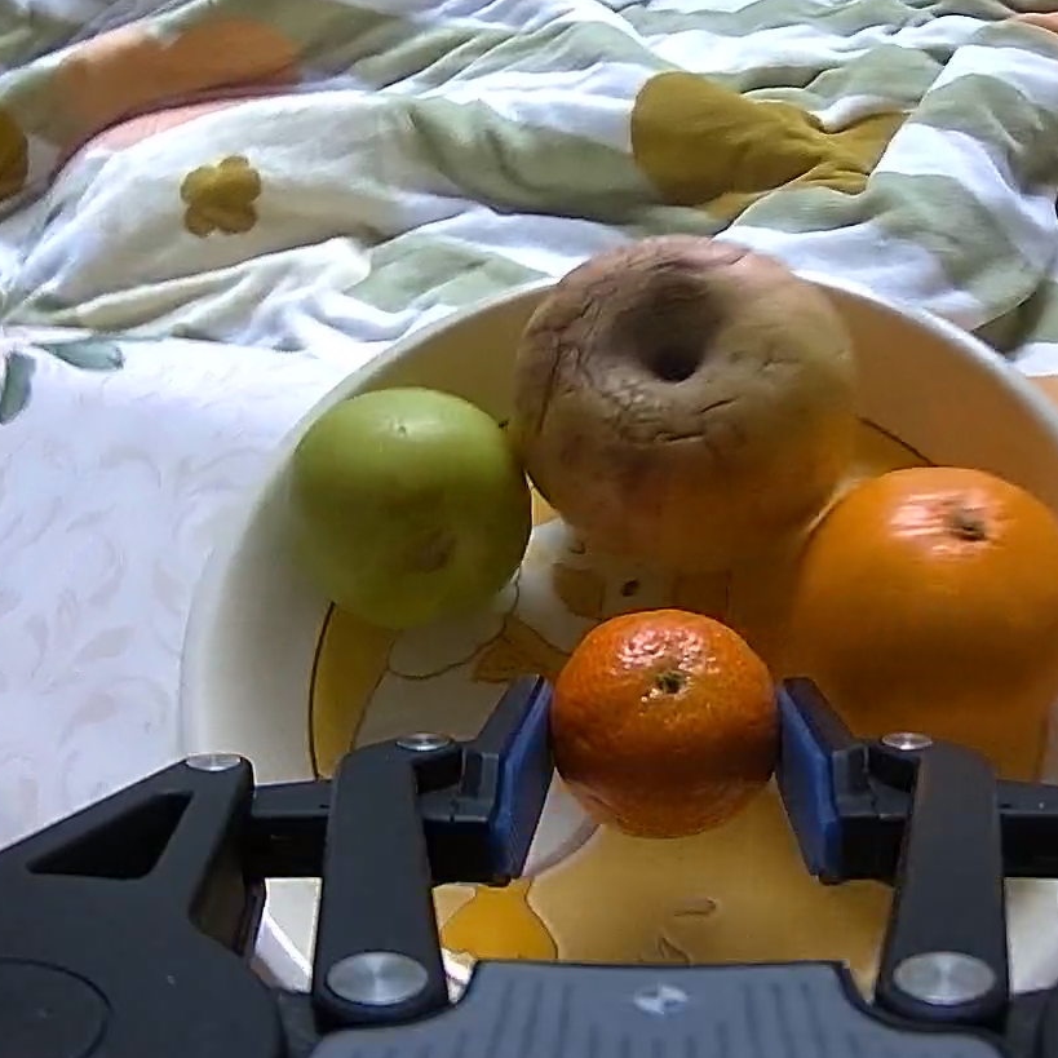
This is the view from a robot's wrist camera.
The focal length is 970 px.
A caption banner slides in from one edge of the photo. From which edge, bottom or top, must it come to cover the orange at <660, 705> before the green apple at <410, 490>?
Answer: bottom
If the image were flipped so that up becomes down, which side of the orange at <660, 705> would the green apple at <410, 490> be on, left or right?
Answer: left
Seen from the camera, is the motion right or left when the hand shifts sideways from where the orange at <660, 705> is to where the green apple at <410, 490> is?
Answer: left
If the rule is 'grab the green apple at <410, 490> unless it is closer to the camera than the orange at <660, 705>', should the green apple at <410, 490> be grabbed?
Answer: yes
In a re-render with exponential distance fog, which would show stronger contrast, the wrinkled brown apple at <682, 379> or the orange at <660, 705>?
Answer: the orange
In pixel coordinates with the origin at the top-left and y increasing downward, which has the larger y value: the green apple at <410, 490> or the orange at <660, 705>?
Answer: the orange
